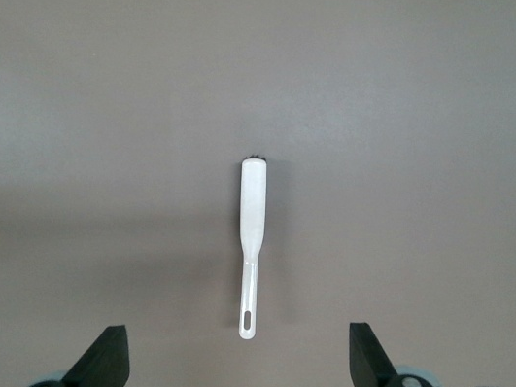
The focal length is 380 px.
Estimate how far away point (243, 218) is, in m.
0.60
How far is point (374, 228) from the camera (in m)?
0.64
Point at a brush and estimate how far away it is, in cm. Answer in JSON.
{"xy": [254, 221], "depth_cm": 59.4}
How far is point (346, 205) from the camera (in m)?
0.64
